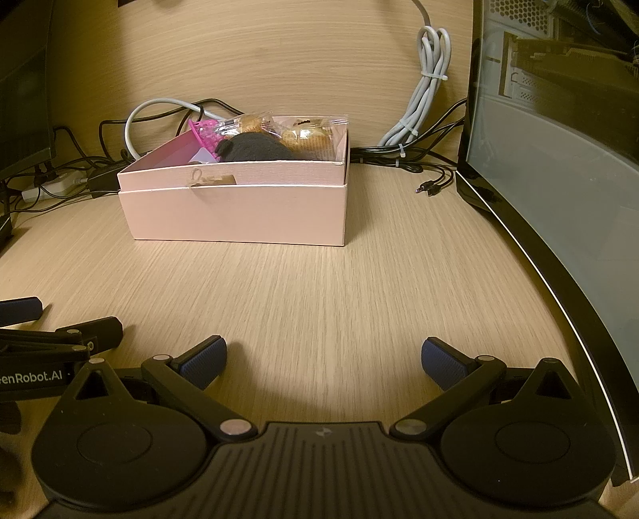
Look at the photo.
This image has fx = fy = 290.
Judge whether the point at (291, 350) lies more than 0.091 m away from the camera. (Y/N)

Y

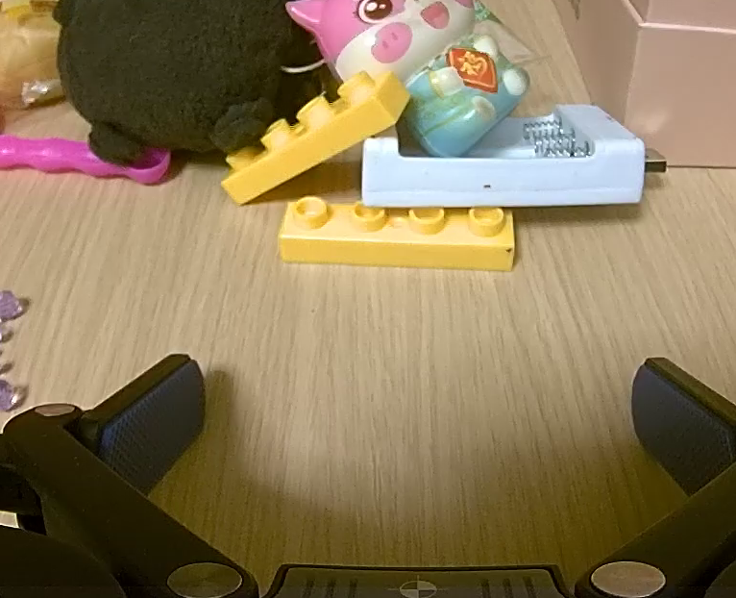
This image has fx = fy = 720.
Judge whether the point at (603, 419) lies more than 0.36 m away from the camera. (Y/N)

N

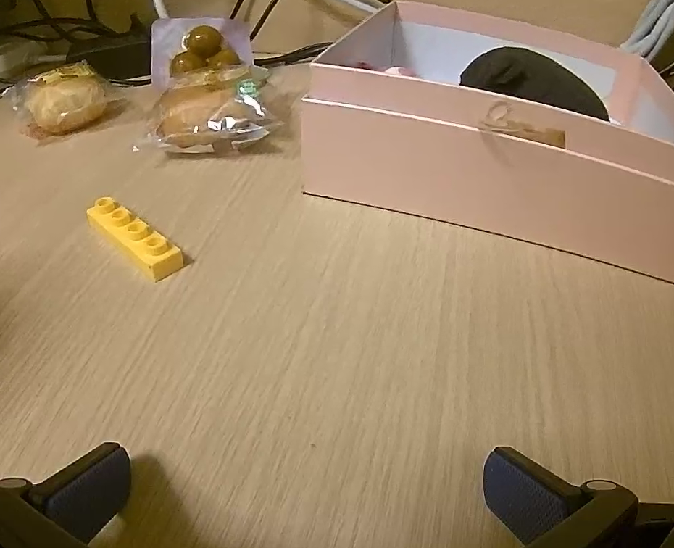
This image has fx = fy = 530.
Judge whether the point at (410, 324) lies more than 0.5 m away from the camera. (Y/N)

N

